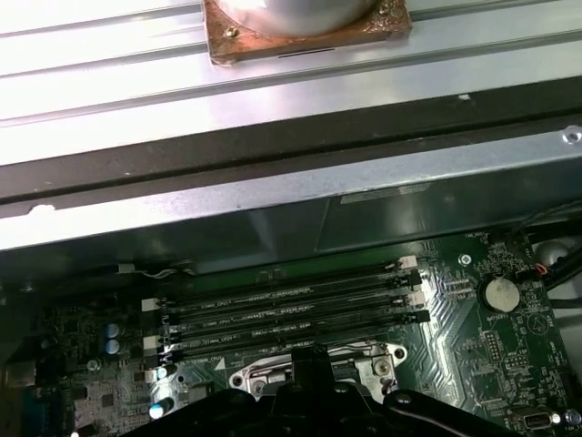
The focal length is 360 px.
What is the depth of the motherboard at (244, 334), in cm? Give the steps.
True size ~ 30.5 cm
Edge pixels: (39, 335), (559, 334)
Apparent size = sqrt((559 - 39)**2 + (335 - 334)**2) = 520 px
Depth = focal length * true size / apparent size = 360 * 30.5 / 520 = 21.1 cm
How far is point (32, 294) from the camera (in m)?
0.171
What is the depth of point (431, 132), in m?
0.078
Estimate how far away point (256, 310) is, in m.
0.214
